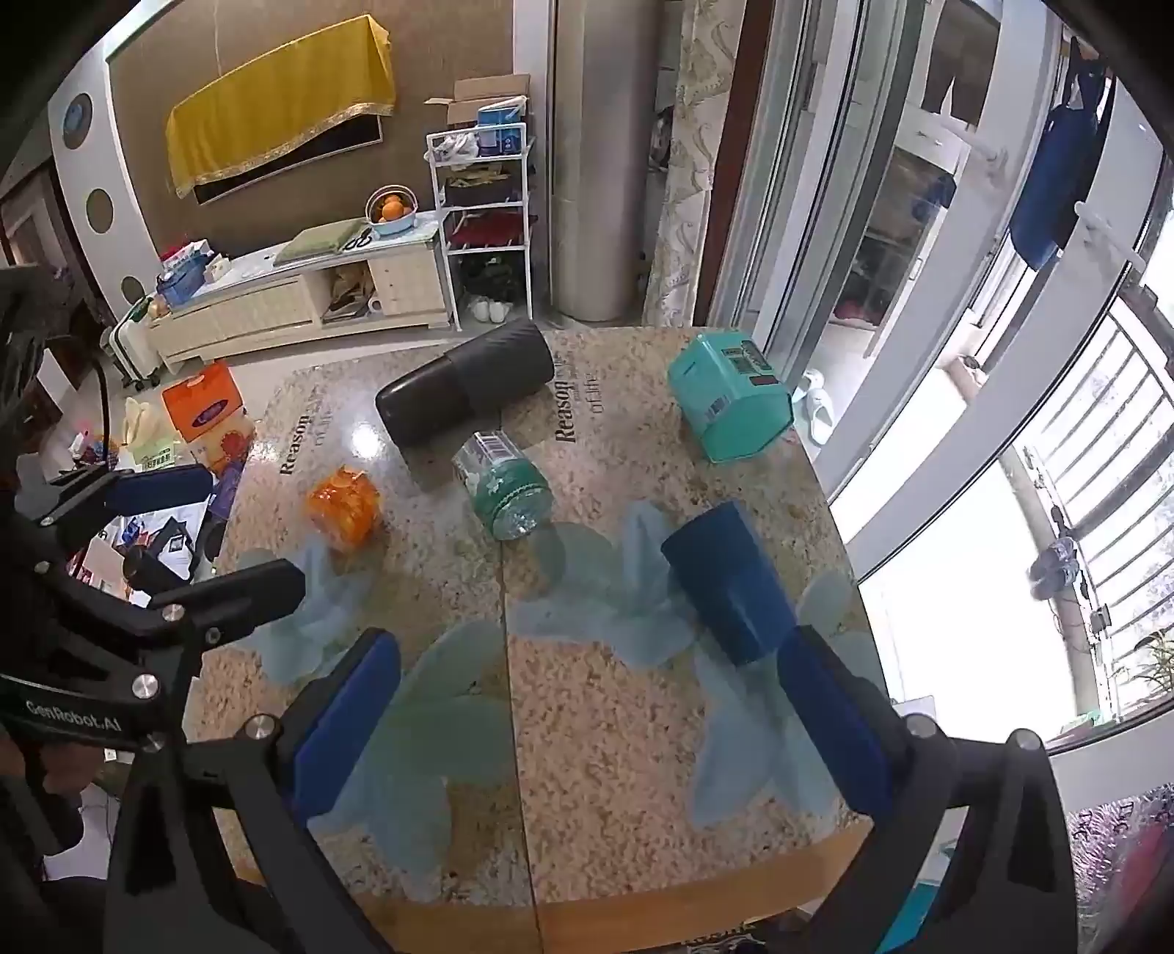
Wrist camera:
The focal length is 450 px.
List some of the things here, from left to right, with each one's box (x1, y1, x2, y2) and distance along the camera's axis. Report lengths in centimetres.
- orange plastic package: [306, 465, 379, 552]; 33.7 cm
- fruit bowl: [365, 185, 418, 237]; 128.4 cm
- black cylindrical bottle: [375, 318, 554, 447]; 41.4 cm
- green glass jar: [453, 432, 553, 541]; 34.0 cm
- blue cup: [661, 501, 797, 666]; 31.9 cm
- teal green box: [668, 331, 793, 462]; 36.6 cm
- white slipper: [804, 388, 835, 447]; 152.5 cm

